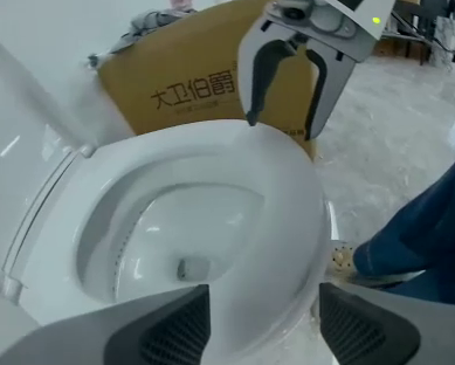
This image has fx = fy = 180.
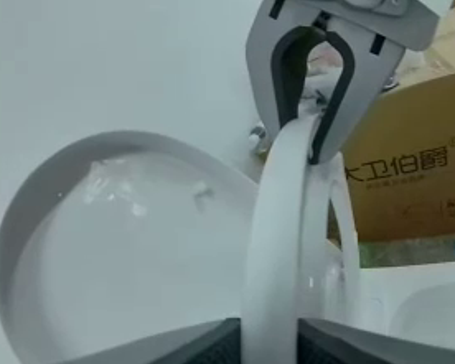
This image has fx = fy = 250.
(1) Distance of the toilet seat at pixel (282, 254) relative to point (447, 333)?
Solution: From point (447, 333) to the toilet seat at pixel (282, 254) it is 0.647 m.
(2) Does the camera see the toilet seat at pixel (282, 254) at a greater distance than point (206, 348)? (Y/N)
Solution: Y
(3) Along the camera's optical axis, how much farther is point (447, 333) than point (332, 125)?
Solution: Compared with point (332, 125), point (447, 333) is farther from the lens by 0.222 m.
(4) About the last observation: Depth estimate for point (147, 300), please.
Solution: Along the camera's viewing axis, point (147, 300) is 0.250 m out.
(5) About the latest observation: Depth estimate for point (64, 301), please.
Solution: The range from the camera to point (64, 301) is 0.202 m.
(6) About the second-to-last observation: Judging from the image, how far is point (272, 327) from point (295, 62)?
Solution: The 3D distance between point (272, 327) and point (295, 62) comes to 0.574 m.
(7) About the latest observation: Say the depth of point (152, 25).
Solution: The camera depth at point (152, 25) is 0.599 m.
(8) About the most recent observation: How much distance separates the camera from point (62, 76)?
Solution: Measured from the camera, point (62, 76) is 0.415 m away.
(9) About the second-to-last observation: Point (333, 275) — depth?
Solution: The picture puts point (333, 275) at a depth of 0.397 m.
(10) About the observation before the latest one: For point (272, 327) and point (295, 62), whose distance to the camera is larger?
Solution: Of the pair point (272, 327) and point (295, 62), the one farther out is point (295, 62).
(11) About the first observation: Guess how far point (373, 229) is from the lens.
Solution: Point (373, 229) sits 0.430 m from the camera.
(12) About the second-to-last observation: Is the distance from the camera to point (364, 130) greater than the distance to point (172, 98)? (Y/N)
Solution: Y
